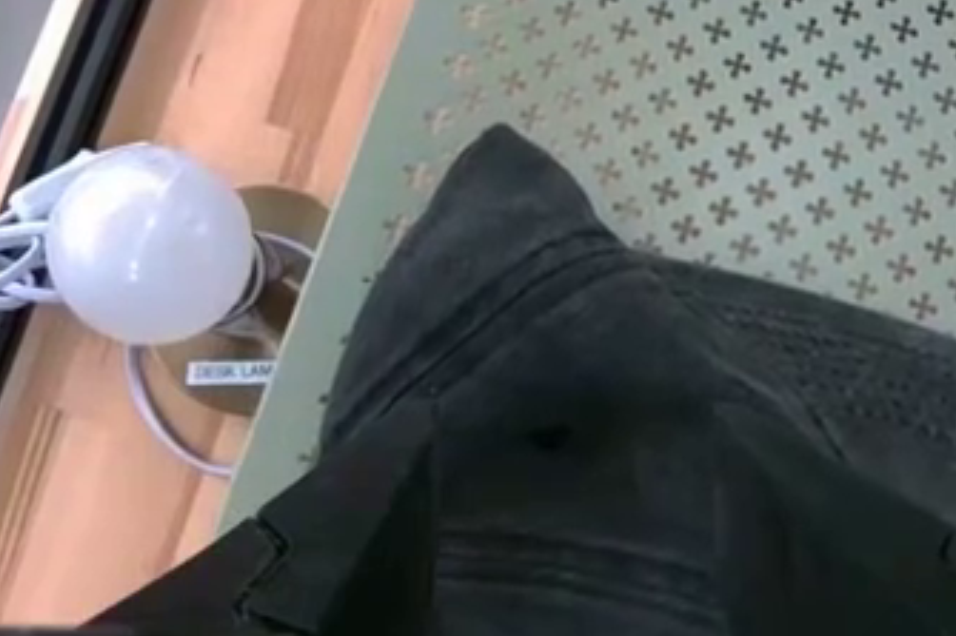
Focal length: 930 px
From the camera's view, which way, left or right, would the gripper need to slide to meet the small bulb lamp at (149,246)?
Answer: left
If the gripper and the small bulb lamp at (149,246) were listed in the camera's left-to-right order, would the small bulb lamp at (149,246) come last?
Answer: no
